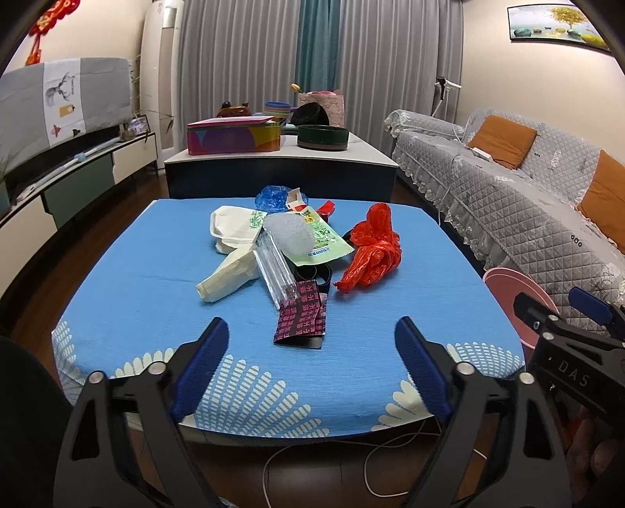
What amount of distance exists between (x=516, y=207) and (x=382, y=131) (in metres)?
1.86

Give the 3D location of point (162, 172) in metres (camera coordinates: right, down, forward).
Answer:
(-1.318, -0.718, 1.722)

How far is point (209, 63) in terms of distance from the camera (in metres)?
1.60

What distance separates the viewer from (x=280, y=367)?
8.73 inches

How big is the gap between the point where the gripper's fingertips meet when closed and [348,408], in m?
0.13

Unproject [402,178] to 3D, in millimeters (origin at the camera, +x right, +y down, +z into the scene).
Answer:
(674, -573, 1671)

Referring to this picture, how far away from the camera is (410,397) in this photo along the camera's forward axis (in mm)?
196

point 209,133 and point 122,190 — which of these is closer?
point 209,133

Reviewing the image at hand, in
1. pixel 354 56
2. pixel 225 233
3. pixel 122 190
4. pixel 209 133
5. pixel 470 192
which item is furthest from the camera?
pixel 354 56

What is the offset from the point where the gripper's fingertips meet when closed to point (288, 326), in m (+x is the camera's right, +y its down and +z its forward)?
(-0.026, 0.043, 0.122)

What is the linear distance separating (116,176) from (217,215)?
1390 millimetres

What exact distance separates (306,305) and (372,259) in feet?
0.35

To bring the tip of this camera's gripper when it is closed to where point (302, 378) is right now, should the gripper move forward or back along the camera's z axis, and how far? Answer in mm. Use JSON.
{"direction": "forward", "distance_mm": 83}

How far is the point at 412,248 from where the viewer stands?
42.0 cm

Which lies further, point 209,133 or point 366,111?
point 366,111

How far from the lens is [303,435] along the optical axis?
18.1 centimetres

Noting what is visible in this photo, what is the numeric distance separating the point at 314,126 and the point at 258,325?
0.60 m

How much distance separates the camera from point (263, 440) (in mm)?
182

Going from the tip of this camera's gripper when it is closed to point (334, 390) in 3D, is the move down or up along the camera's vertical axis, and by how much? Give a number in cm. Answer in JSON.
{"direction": "down", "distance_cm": 9.6}

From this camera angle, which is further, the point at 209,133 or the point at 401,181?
the point at 401,181

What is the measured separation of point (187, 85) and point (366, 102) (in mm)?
1796

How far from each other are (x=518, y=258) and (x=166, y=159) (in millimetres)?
2411

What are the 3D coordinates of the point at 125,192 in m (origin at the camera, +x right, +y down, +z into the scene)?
(-1.497, -0.494, 1.437)

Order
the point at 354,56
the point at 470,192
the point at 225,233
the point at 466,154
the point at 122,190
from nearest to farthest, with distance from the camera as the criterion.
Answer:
the point at 225,233
the point at 470,192
the point at 466,154
the point at 122,190
the point at 354,56

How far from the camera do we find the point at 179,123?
1825mm

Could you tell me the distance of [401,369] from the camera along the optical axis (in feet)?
0.73

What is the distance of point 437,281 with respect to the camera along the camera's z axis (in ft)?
1.13
